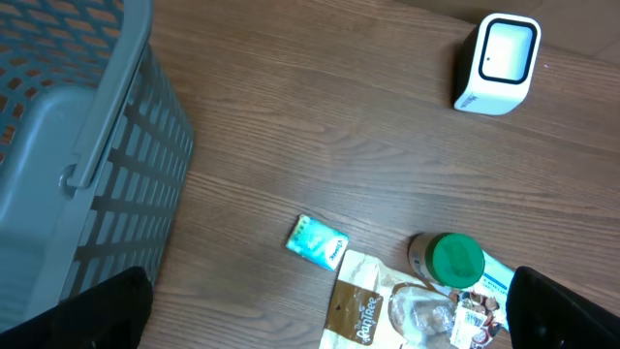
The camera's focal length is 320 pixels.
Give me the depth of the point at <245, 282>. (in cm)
Approximately 43.9 cm

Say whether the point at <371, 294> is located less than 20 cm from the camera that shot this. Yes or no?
No

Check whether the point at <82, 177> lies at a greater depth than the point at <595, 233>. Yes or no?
No

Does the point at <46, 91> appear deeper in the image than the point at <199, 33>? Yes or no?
No

